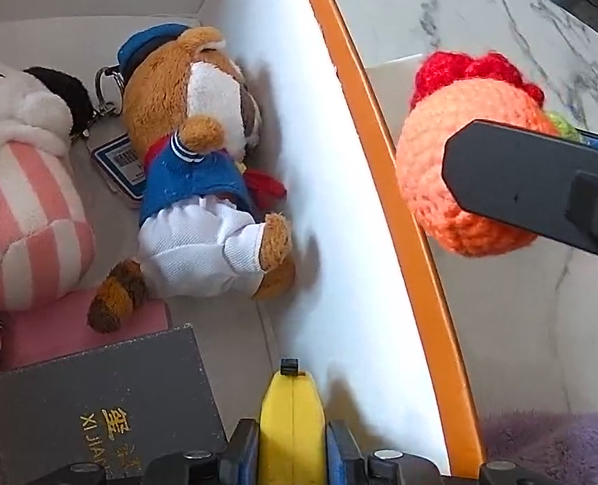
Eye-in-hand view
1. What depth does the camera see the spot at pixel column 3, row 7 at?
about 0.247 m
2. the spot at pixel column 137, row 322 further than 0.09 m from cam
Yes or no?
yes
3. Distance of the spot at pixel column 18, row 295 from the lens?
about 0.164 m
4. Need the farther of the spot at pixel column 218, row 287 and the spot at pixel column 564, row 153 from the camera.
the spot at pixel column 218, row 287
5. Which is more close to camera, the spot at pixel column 95, row 100 or the spot at pixel column 213, row 340?
the spot at pixel column 213, row 340
